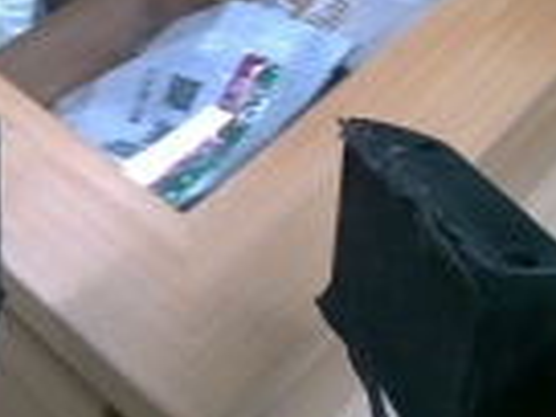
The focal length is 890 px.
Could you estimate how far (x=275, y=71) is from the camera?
160 mm

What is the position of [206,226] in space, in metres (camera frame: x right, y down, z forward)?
(-0.010, 0.003, 0.126)

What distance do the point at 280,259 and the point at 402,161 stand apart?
0.123 ft

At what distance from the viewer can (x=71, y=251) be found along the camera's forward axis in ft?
0.39

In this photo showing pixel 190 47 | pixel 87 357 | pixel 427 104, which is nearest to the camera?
pixel 87 357

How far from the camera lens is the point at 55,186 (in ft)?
0.41

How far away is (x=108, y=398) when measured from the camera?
0.383ft

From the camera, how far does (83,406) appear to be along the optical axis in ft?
0.42

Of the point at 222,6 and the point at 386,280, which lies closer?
the point at 386,280

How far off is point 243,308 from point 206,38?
6.6 centimetres

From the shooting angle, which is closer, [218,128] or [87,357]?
[87,357]

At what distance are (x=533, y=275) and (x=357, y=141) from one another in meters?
0.03

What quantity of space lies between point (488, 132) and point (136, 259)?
0.188ft

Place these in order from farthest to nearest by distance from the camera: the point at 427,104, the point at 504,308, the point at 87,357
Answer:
the point at 427,104, the point at 87,357, the point at 504,308

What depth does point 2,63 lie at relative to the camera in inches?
6.41

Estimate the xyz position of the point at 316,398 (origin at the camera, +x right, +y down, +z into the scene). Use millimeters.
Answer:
(6, 35, 174)

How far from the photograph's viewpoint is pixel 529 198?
0.26 m

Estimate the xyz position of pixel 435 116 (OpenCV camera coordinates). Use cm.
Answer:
(2.3, -1.4, 14.3)

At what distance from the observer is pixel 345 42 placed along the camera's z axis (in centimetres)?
15.9

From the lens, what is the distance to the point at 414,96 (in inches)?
5.83

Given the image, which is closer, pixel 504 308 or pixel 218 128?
pixel 504 308

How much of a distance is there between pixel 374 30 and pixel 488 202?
13.5cm

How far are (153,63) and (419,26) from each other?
0.162ft
